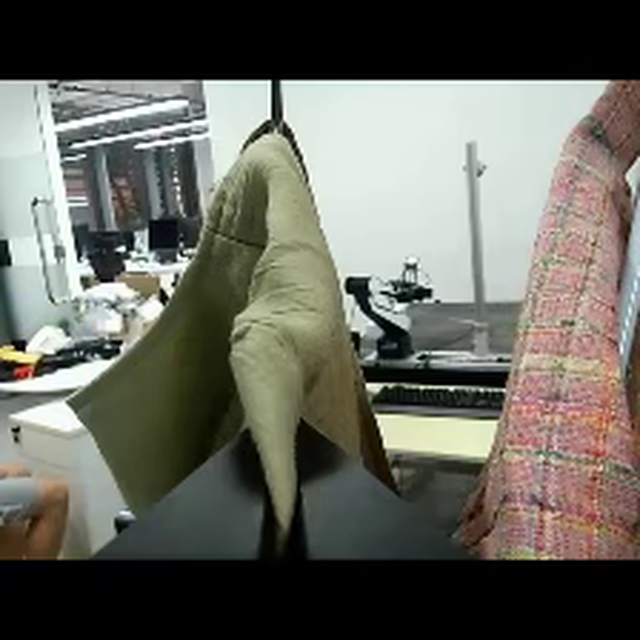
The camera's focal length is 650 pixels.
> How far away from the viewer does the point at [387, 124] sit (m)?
2.95
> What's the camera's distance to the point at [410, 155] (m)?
2.92
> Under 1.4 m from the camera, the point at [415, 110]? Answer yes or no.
No
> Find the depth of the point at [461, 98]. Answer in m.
2.85
